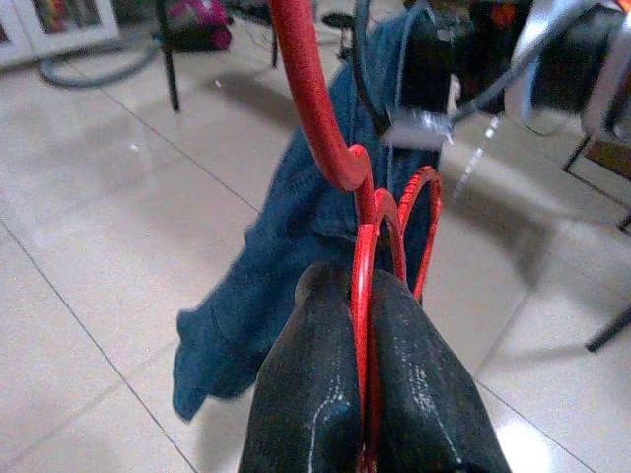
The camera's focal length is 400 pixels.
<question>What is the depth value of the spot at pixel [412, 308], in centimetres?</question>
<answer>Somewhere near 7.3 centimetres.</answer>
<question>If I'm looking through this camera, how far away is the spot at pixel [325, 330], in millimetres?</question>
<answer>About 67 millimetres from the camera.</answer>
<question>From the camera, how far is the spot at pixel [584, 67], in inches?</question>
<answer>About 7.4 inches from the camera.</answer>
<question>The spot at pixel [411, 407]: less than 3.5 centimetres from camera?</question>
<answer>no</answer>
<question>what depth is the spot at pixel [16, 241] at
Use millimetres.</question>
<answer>About 1014 millimetres.</answer>
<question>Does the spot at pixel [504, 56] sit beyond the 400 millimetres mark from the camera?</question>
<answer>no</answer>
